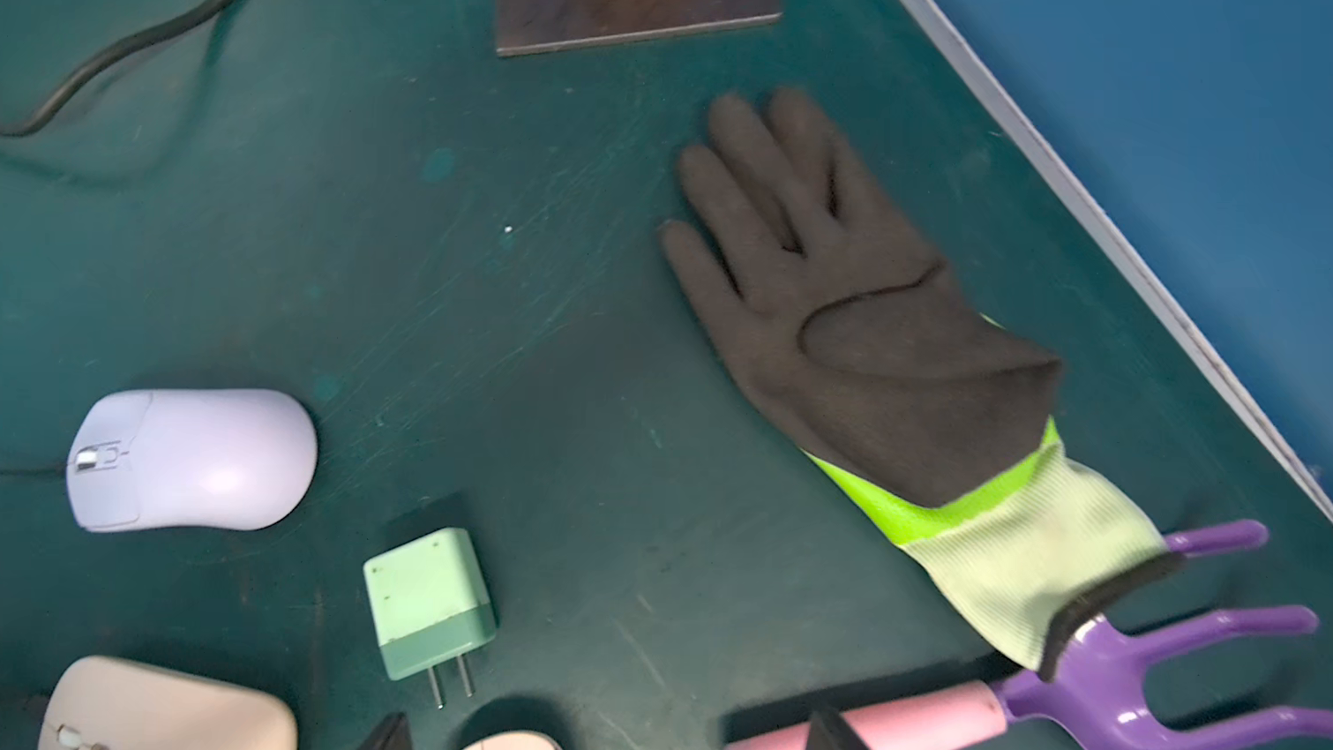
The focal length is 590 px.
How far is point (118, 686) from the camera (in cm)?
24.8
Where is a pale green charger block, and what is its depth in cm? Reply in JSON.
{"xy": [433, 617], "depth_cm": 24.0}
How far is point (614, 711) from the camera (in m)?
0.250
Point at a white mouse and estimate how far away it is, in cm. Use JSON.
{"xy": [180, 459], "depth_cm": 25.2}
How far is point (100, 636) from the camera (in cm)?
27.4
